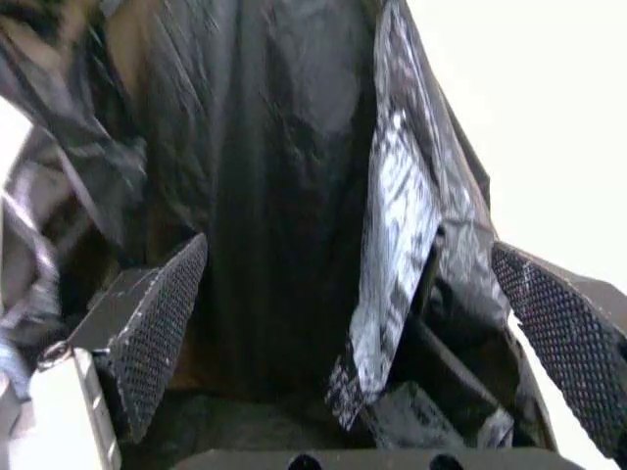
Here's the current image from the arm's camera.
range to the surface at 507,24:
21.6 cm
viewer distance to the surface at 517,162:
25.0 cm
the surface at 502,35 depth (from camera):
21.9 cm
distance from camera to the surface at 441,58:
23.1 cm
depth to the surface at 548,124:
23.7 cm
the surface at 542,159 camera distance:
24.6 cm
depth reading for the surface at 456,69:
23.2 cm
